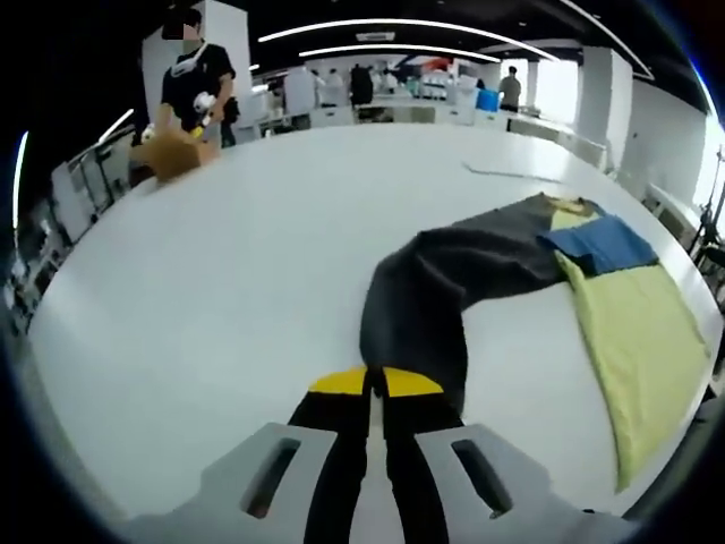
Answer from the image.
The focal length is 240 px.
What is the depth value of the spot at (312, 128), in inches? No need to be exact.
about 77 inches
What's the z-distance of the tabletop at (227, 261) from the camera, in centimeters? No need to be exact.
about 27 centimeters
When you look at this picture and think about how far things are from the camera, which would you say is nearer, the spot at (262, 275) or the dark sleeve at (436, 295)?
the dark sleeve at (436, 295)
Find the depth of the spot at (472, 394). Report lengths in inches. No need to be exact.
about 6 inches
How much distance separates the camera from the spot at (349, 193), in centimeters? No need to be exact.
about 37 centimeters
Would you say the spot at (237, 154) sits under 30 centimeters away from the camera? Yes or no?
no
